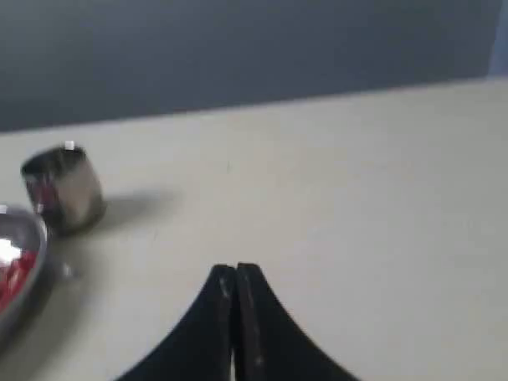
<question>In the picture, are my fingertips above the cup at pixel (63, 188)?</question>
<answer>nope</answer>
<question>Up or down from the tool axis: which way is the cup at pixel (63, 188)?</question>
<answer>down</answer>
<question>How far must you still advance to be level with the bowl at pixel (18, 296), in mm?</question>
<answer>187 millimetres</answer>
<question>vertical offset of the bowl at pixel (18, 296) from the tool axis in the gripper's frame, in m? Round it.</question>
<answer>0.13 metres down</answer>
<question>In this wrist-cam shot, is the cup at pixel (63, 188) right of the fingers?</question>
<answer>nope</answer>
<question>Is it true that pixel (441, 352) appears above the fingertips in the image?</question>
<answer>nope</answer>
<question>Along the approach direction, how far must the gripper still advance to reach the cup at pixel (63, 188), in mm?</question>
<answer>305 millimetres</answer>
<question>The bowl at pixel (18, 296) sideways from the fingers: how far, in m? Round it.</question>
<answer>0.18 metres left</answer>
